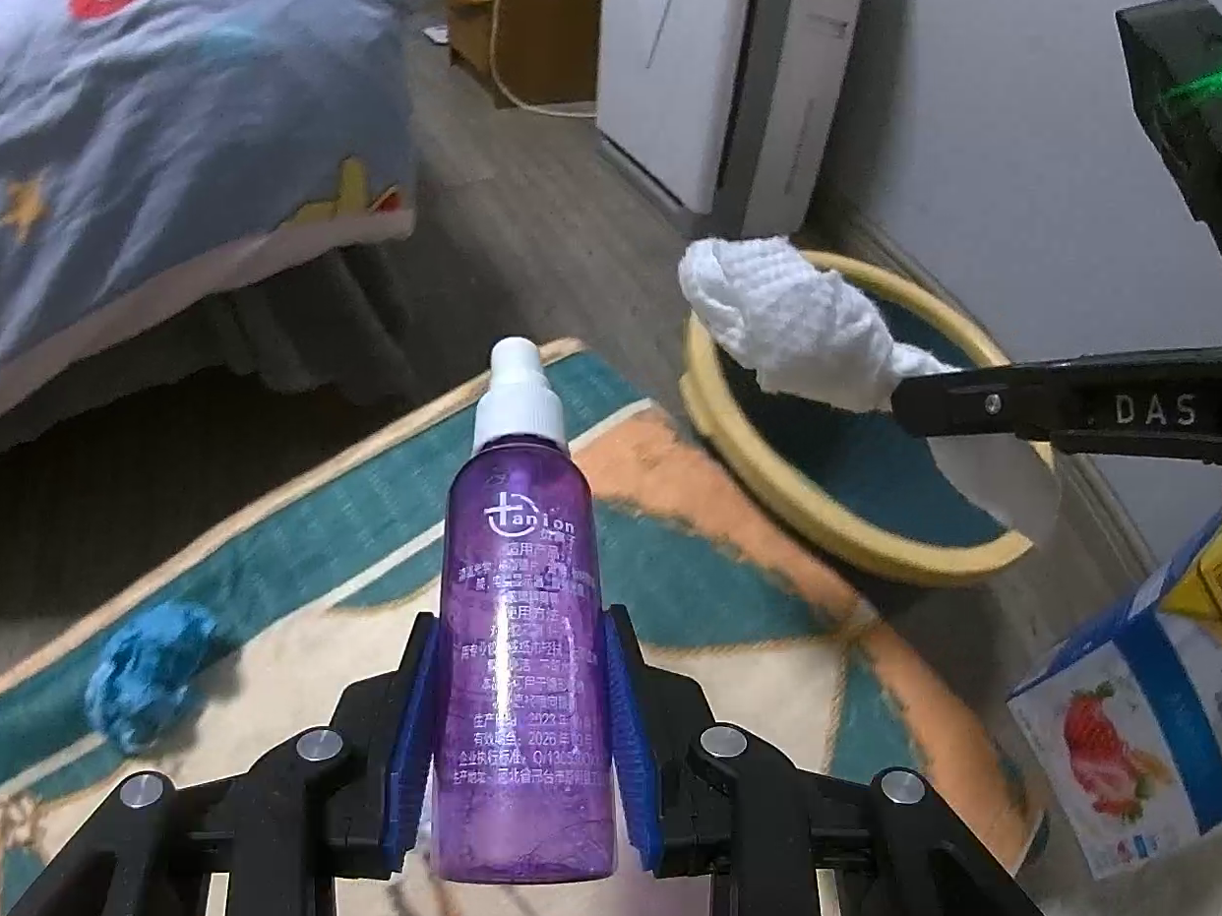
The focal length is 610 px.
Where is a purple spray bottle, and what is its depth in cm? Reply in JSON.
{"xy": [521, 743], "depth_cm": 8.7}
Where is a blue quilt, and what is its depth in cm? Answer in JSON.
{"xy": [171, 112], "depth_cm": 26.8}
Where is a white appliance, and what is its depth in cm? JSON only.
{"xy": [697, 50], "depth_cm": 65.6}
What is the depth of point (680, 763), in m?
0.072
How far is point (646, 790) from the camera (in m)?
0.070
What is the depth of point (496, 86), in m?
1.162
